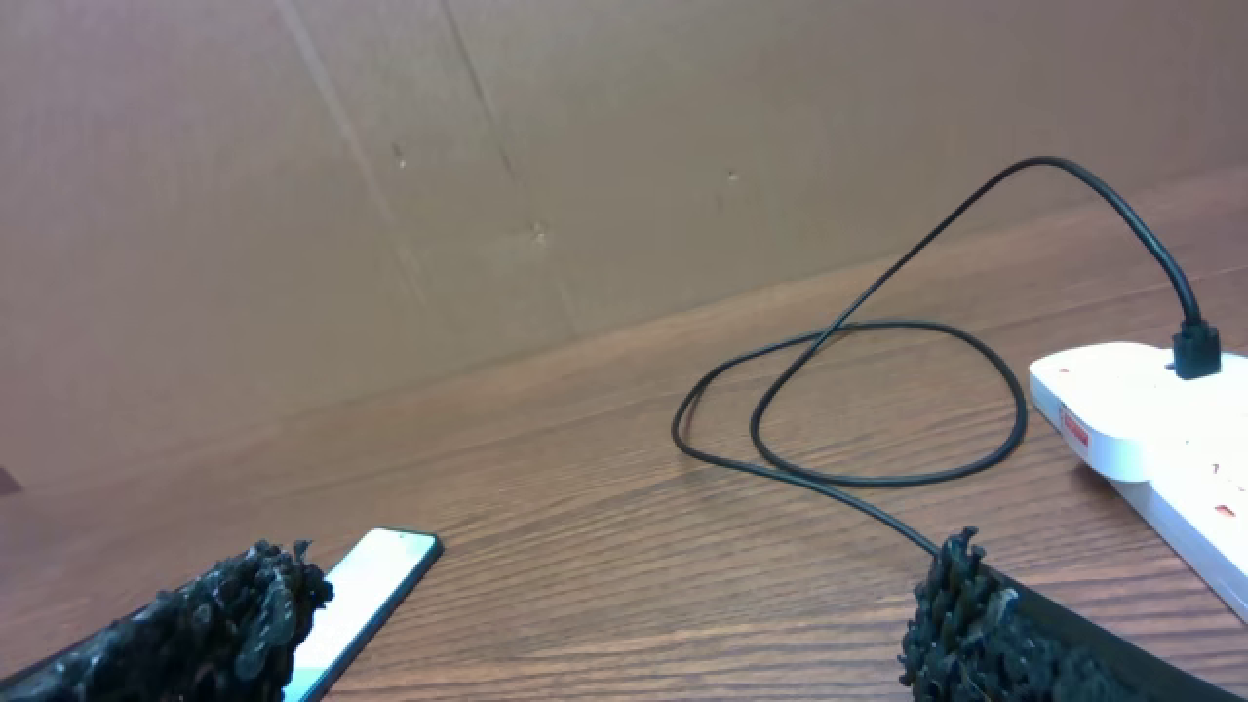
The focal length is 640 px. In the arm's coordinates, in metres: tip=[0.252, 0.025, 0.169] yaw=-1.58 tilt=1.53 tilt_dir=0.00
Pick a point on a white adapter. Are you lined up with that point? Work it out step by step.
White adapter: pixel (1155, 426)
Where the gripper would land if lowered vertically: below the picture
Gap right in the picture ~ 0.181 m
Gap up in the picture ~ 0.142 m
Picture right, in the arm's axes = (cos(yaw), sin(yaw)) = (cos(-1.58), sin(-1.58)) = (-0.009, -1.000)
Picture up, in the arm's axes = (-sin(yaw), cos(yaw)) = (1.000, -0.009)
Move = gap right * picture right + gap up * picture up = 0.181 * (-0.009, -1.000) + 0.142 * (1.000, -0.009) = (0.140, -0.182) m
Goal = tip + move = (0.252, 0.025) + (0.140, -0.182) = (0.392, -0.157) m
Length of the move = sqrt(0.140**2 + (-0.182)**2) = 0.230 m
Lined up (within 0.02 m)? 0.230 >= 0.02, so no
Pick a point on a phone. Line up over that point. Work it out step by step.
Phone: pixel (375, 576)
Where the gripper would land if lowered vertically: below the picture
Gap right in the picture ~ -0.229 m
Gap up in the picture ~ 0.227 m
Picture right, in the arm's axes = (cos(yaw), sin(yaw)) = (cos(-1.58), sin(-1.58)) = (-0.009, -1.000)
Picture up, in the arm's axes = (-sin(yaw), cos(yaw)) = (1.000, -0.009)
Move = gap right * picture right + gap up * picture up = -0.229 * (-0.009, -1.000) + 0.227 * (1.000, -0.009) = (0.229, 0.227) m
Goal = tip + move = (0.252, 0.025) + (0.229, 0.227) = (0.481, 0.252) m
Length of the move = sqrt(0.229**2 + 0.227**2) = 0.322 m
Lined up already (within 0.02 m)? 0.322 >= 0.02, so no
